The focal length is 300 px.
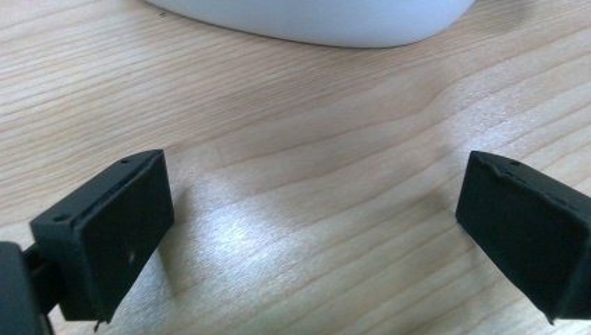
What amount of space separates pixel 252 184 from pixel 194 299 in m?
0.038

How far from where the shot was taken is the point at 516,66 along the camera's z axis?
0.403 ft

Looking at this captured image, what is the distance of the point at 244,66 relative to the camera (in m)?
0.120

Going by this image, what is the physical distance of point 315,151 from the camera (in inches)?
4.16

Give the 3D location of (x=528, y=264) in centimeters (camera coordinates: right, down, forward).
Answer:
(5.2, 2.2, 6.7)

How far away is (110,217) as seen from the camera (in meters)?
0.062

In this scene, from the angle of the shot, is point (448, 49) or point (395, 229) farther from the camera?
point (448, 49)

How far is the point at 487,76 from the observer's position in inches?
4.75

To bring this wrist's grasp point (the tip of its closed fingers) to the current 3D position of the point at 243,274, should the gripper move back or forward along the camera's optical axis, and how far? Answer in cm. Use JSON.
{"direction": "back", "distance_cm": 1.9}

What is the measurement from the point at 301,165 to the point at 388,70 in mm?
54

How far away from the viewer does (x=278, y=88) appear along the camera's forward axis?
0.116 metres

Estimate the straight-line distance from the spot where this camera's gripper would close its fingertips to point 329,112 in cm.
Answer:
1.8

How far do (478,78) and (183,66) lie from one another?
0.118 metres

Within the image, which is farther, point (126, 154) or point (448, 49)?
point (448, 49)

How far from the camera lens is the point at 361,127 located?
110 millimetres

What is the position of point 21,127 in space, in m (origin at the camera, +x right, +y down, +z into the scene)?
(-0.097, -0.014, 0.107)

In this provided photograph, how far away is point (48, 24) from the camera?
12.7cm

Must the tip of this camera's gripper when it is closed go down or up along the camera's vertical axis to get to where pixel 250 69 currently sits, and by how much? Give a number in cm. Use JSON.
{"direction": "up", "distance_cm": 3.4}

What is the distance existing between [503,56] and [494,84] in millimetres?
17

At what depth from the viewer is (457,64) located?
12.3cm

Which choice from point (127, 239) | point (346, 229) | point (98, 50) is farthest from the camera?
point (98, 50)

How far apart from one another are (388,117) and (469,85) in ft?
0.123

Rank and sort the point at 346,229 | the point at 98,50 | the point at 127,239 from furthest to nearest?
1. the point at 98,50
2. the point at 346,229
3. the point at 127,239

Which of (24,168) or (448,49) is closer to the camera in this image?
(24,168)

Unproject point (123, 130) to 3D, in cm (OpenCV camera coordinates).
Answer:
(-6.1, -1.3, 10.7)

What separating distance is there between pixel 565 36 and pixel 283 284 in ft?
0.511

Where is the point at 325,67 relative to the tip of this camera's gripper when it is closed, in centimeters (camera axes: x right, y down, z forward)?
(0.7, -3.5, 1.3)
